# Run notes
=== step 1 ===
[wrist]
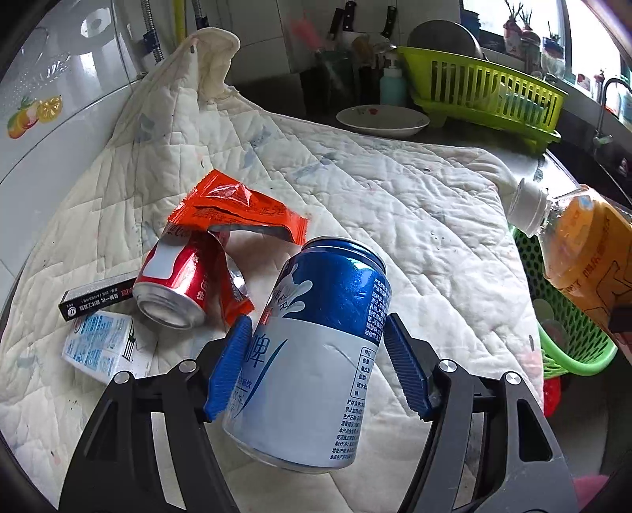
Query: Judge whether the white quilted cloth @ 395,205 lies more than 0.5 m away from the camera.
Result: No
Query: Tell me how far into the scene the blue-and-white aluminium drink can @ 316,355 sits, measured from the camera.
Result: 0.09 m
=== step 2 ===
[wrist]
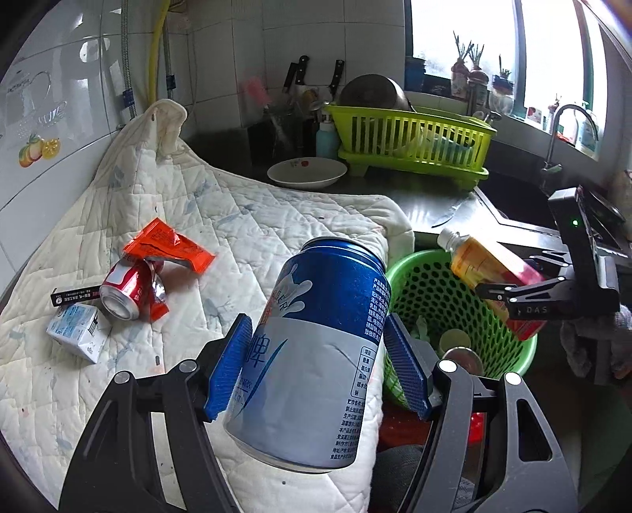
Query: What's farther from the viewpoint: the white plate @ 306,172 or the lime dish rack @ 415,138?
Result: The white plate
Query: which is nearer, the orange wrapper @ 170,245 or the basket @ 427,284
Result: The orange wrapper
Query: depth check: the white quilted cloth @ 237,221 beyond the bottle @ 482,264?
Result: Yes
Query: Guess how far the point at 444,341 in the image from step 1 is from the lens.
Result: 0.15 m
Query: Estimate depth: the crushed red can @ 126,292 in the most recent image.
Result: 0.22 m
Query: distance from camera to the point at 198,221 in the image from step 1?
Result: 0.17 m
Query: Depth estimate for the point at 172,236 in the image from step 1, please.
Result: 0.17 m
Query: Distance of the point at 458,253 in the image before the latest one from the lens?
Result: 0.20 m
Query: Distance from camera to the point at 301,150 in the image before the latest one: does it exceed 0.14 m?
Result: Yes
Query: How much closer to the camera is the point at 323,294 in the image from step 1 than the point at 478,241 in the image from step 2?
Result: 0.14 m
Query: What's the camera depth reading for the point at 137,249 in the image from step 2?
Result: 0.24 m
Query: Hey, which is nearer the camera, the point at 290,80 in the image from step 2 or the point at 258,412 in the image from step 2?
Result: The point at 258,412 in the image from step 2
